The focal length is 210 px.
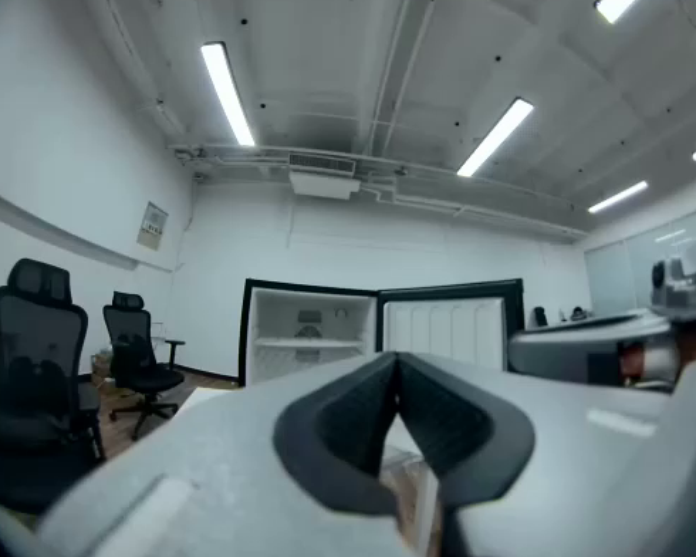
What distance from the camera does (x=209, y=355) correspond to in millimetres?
3021

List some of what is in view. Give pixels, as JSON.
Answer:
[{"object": "white shelf", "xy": [306, 344]}]

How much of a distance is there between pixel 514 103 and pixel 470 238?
2.577 m

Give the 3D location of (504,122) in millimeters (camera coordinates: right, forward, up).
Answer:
(1494, 1400, 1507)

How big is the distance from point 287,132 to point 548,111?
373.7cm

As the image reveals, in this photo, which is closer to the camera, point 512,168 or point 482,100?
point 482,100

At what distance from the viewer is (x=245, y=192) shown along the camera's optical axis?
3420mm

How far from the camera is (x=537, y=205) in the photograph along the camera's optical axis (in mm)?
3166

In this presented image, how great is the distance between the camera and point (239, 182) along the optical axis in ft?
11.237

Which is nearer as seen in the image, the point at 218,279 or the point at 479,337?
the point at 479,337

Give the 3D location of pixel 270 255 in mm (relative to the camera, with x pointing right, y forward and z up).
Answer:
(-1205, 3295, 344)

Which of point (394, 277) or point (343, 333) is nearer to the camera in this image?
point (343, 333)

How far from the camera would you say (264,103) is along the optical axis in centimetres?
218.5

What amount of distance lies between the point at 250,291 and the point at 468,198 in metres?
3.643

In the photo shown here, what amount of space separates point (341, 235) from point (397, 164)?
4.555 feet

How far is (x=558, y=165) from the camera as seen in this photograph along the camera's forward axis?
235.0cm

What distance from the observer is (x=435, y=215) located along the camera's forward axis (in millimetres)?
3481

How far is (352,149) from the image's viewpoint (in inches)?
115.26
